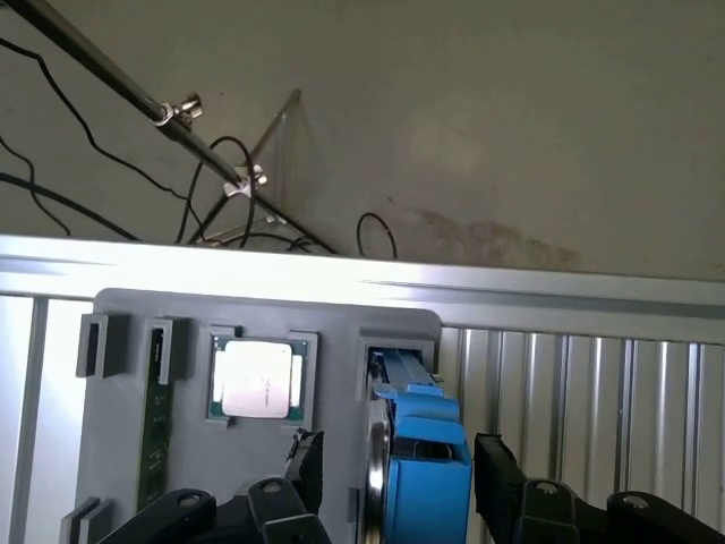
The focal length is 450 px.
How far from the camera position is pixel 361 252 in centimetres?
111.0

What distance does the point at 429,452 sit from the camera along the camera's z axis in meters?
0.114

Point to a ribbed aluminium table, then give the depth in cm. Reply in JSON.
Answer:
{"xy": [589, 396], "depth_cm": 26.7}

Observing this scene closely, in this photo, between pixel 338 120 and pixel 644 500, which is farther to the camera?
pixel 338 120

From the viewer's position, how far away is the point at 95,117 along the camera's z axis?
3.784 feet

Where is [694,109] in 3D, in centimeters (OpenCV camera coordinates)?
(86.2, -43.4, 114.0)

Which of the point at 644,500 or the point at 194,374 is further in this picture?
the point at 194,374

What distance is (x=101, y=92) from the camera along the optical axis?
1158mm

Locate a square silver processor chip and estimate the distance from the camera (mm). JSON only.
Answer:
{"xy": [256, 379], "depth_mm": 247}

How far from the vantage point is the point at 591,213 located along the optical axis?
3.677 ft

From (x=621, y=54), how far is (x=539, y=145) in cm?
33.5

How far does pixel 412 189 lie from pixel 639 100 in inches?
25.19

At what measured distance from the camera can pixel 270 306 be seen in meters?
0.264

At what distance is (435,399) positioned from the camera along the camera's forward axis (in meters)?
0.114

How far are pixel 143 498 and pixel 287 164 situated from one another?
0.981 metres

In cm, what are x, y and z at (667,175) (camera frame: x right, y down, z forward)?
(78.2, -26.1, 112.6)

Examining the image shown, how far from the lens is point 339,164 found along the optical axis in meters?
1.128

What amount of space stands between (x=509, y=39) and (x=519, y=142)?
0.923 ft

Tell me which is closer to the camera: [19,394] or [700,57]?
[19,394]

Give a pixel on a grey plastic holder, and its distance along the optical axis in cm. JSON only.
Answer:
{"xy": [119, 431], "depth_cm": 25.7}
